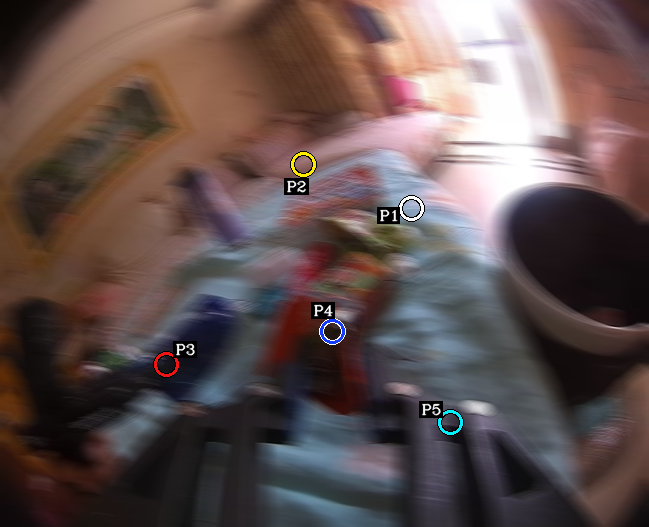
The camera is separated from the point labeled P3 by 162 millimetres.
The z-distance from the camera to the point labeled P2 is 1607 millimetres.
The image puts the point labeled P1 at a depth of 304 millimetres.
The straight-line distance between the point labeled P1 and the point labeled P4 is 247 millimetres.
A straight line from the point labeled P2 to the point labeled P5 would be 1770 millimetres long.
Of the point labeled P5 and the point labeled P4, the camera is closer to the point labeled P5.
